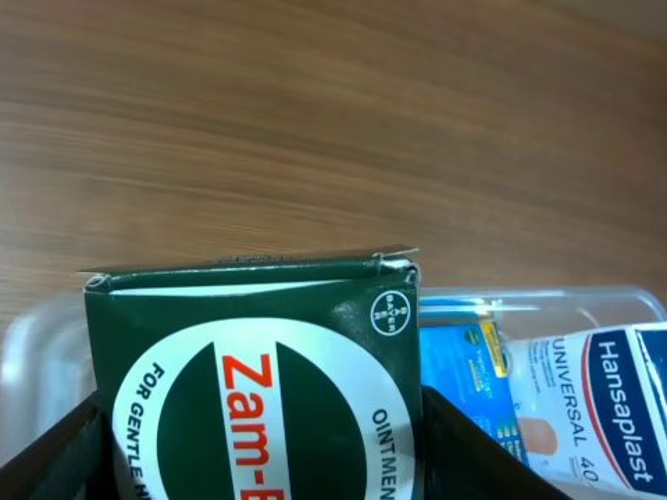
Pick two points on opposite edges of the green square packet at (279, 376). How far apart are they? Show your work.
Actual span: about 5.5 cm
Endpoints: (96, 380), (419, 373)
Span in the image = sqrt((419 - 96)^2 + (380 - 373)^2) = 323 px
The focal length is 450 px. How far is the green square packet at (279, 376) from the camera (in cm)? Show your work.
Distance from the camera = focal length * actual span / span in the image = 450 * 5.5 / 323 = 7.7 cm
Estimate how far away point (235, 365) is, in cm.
7.4
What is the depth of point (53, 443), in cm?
6.8
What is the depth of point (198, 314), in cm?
7.4
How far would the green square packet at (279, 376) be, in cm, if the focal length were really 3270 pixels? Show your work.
Distance from the camera = focal length * actual span / span in the image = 3270 * 5.5 / 323 = 55.7 cm
